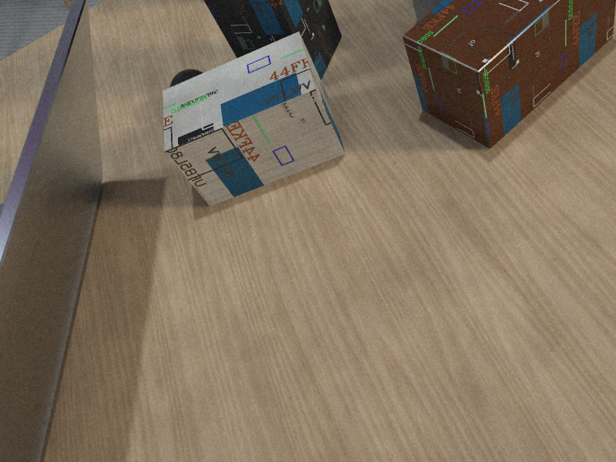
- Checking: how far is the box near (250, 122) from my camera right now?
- approximately 0.423 metres
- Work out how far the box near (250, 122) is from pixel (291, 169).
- approximately 0.062 metres
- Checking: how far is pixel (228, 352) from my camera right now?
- approximately 0.404 metres
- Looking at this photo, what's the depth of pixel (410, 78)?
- approximately 0.486 metres
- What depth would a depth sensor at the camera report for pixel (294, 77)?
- approximately 0.423 metres
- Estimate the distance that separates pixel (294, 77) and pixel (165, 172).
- approximately 0.173 metres
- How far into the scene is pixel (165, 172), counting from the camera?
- approximately 0.532 metres
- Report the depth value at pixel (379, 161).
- approximately 0.449 metres
